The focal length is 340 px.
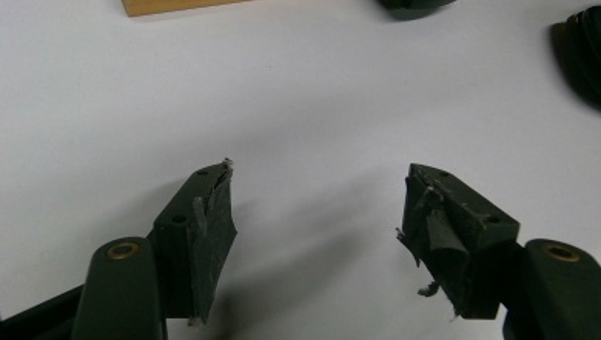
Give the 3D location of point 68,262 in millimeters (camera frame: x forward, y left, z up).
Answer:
(96, 69, -27)

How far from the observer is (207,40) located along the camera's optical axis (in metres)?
0.145

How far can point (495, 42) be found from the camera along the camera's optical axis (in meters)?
0.199

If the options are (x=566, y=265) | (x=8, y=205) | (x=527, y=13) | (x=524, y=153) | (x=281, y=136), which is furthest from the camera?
(x=527, y=13)

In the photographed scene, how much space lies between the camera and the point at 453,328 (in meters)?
0.117

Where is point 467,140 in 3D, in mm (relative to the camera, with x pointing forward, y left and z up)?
(158, -78, 14)

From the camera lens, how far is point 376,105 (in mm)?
154

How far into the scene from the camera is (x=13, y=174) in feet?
0.335

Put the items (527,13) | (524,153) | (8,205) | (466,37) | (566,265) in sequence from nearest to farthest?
(566,265), (8,205), (524,153), (466,37), (527,13)

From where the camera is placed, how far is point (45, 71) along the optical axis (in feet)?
0.393

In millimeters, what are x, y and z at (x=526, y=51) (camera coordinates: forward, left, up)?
(202, -135, 71)

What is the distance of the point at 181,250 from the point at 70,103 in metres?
0.087

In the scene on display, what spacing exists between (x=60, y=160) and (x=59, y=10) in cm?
6.9

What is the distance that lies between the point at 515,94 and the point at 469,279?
0.495 feet

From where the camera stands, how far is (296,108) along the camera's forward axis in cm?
14.1

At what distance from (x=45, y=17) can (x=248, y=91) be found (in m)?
0.085

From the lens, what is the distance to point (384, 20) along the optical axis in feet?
0.595

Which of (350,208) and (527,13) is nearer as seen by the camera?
(350,208)

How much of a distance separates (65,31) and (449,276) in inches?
6.23

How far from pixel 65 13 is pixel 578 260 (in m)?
0.182

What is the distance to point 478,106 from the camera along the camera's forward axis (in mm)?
170

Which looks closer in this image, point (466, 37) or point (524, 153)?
point (524, 153)

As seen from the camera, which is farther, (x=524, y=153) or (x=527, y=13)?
(x=527, y=13)
